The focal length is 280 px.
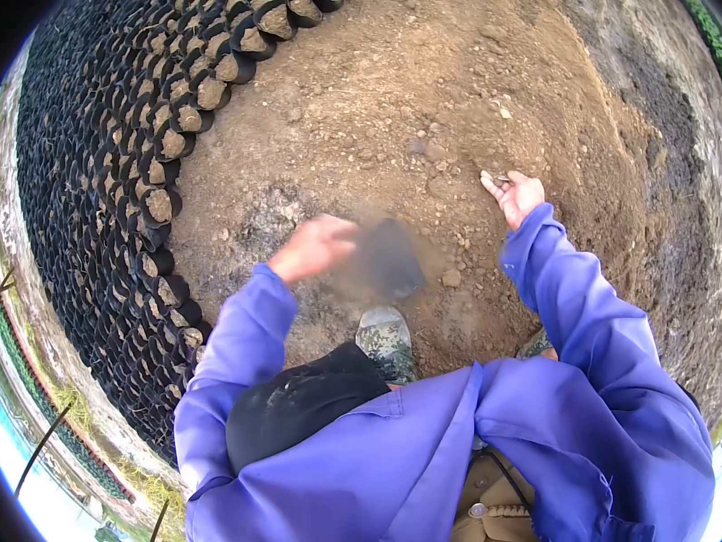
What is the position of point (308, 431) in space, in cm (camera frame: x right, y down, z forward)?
(-4.1, 11.8, 18.1)

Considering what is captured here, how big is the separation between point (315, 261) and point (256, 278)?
0.080 meters

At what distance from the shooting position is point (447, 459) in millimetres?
158

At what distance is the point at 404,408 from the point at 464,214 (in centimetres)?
35.4

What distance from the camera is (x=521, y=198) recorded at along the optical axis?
0.360m

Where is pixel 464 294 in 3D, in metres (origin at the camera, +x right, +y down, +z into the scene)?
(0.205, 0.045, 0.525)

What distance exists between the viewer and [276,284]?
0.330 m

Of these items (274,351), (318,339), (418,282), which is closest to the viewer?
(274,351)

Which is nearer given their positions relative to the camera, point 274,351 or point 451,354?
point 274,351

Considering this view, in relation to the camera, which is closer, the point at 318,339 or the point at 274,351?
the point at 274,351

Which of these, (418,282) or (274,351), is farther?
(418,282)

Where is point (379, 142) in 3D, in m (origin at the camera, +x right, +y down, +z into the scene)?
(0.029, -0.219, 0.440)

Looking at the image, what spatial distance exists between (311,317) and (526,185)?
466 mm

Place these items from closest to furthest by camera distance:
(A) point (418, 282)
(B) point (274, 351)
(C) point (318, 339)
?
1. (B) point (274, 351)
2. (A) point (418, 282)
3. (C) point (318, 339)

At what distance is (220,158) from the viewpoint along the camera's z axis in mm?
465

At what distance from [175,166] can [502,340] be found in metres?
0.798

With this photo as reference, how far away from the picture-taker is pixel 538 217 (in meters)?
0.328

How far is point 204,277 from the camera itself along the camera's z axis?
536 millimetres

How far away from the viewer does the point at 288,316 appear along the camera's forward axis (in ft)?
1.176

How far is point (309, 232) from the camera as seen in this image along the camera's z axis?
37.0 cm

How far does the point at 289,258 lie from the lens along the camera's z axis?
0.354m

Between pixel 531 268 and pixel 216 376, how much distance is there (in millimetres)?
449

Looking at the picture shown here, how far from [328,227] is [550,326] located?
1.117ft
